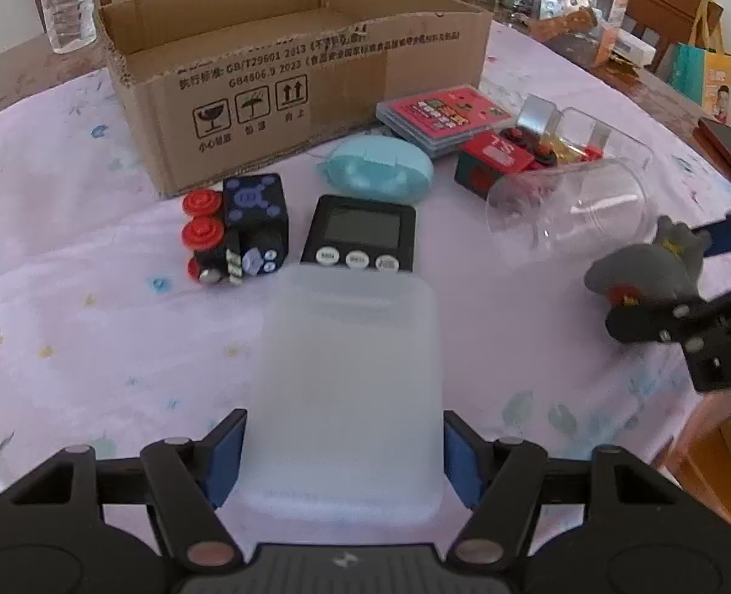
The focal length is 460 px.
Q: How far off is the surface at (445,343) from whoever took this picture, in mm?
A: 194 mm
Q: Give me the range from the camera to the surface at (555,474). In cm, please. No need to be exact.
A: 9 cm
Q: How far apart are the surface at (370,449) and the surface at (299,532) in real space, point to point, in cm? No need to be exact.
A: 5 cm
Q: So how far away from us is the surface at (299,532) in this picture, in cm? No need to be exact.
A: 14 cm
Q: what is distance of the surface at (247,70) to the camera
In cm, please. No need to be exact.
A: 21 cm
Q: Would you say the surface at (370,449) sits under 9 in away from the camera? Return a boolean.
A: true
